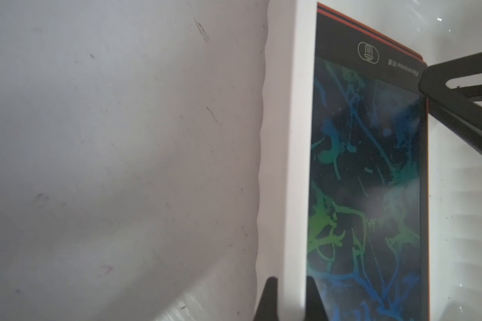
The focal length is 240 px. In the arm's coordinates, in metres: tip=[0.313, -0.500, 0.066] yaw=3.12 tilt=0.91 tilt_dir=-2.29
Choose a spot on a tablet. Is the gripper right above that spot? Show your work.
Tablet: pixel (368, 196)
Spot straight below the gripper: (236, 277)
Gap right in the image ≈ 0.070 m
Gap up in the image ≈ 0.039 m
Image right, in the arm's axes = (cos(yaw), sin(yaw)) = (cos(3.12), sin(3.12)) = (-1.000, 0.022)
Image up, in the arm's axes = (-sin(yaw), cos(yaw)) = (-0.022, -1.000)
Move = gap right * image right + gap up * image up = 0.070 * (-1.000, 0.022) + 0.039 * (-0.022, -1.000) = (-0.071, -0.037) m
Goal = tip + move = (0.313, -0.500) + (-0.071, -0.037) = (0.242, -0.537) m
Length of the move = sqrt((-0.071)^2 + (-0.037)^2) = 0.080 m
Lined up (within 0.02 m)? 0.080 >= 0.02, so no
